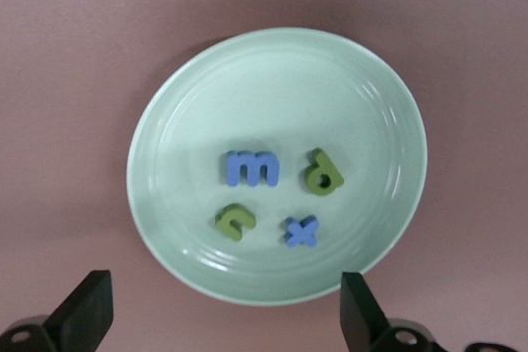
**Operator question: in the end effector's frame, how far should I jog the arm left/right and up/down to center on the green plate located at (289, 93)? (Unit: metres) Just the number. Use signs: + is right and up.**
(0.036, 0.090)

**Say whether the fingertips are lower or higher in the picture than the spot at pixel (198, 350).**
higher

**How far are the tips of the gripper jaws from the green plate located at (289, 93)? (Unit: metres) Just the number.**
0.143

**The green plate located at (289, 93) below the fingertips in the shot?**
no

